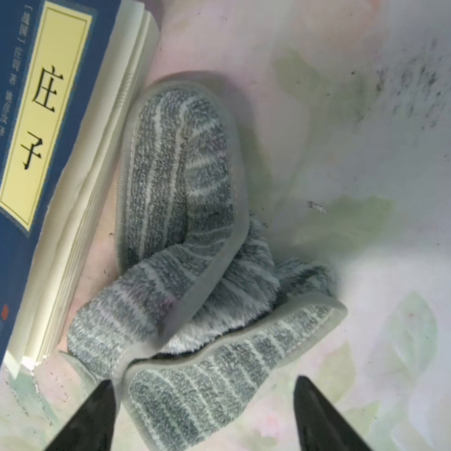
Is the target, the book at (18, 58), left or right of where the fingers are? Tell me briefly.
Left, judging by the image.
Along the gripper's axis, how far is the book at (18, 58) ahead of the jaws? (Unit: centimetres) No need to be exact. Tell me briefly.
About 8 centimeters.
